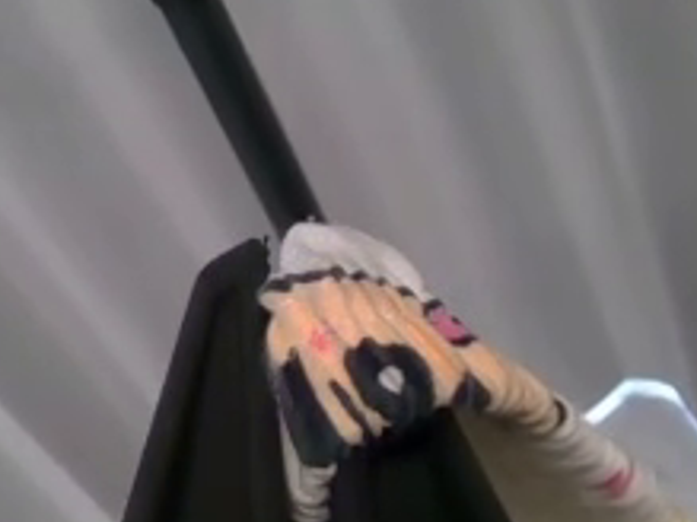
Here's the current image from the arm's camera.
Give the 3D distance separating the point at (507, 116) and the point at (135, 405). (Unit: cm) Roughly 57.5 cm.
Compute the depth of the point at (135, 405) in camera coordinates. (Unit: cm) Roughly 128.5 cm from the viewpoint.
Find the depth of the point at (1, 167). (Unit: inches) The point at (1, 167) sits about 41.0 in away.
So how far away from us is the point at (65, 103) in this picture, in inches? Maybe 39.7 in.
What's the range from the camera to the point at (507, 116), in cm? Close to 110.5 cm.
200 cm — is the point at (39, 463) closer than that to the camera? Yes
